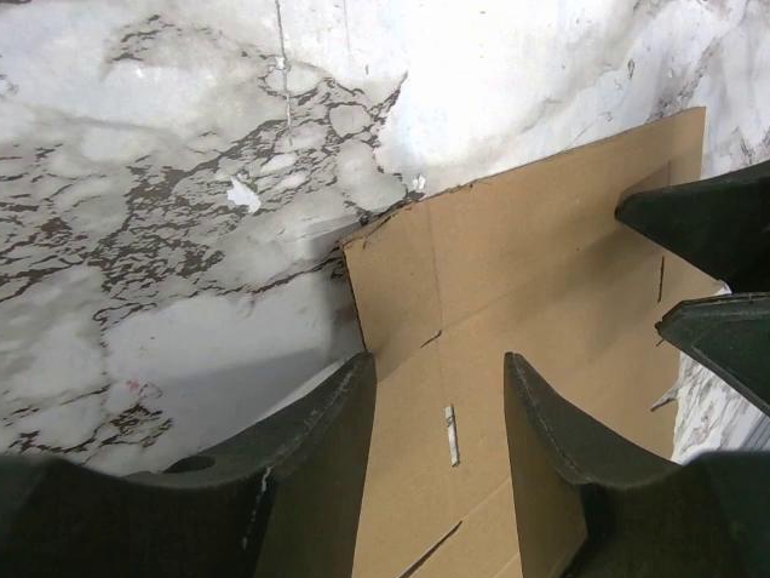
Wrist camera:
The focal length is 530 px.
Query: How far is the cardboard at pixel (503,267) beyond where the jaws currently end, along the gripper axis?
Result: Something like 0.055m.
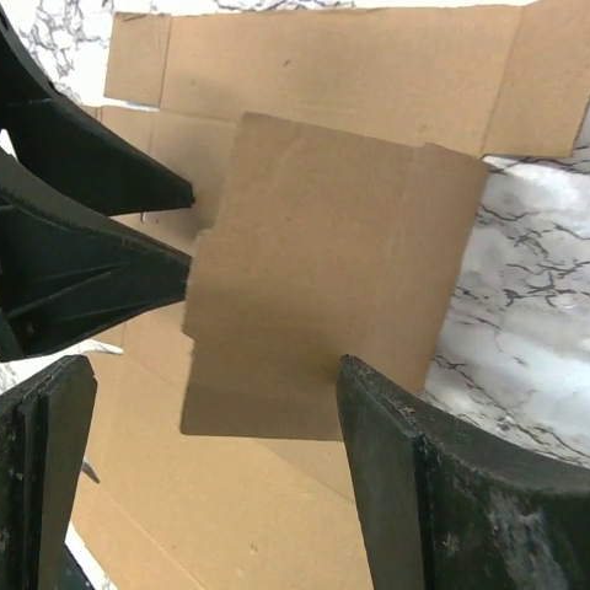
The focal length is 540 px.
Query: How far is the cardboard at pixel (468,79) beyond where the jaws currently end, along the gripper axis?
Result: Something like 0.090m.
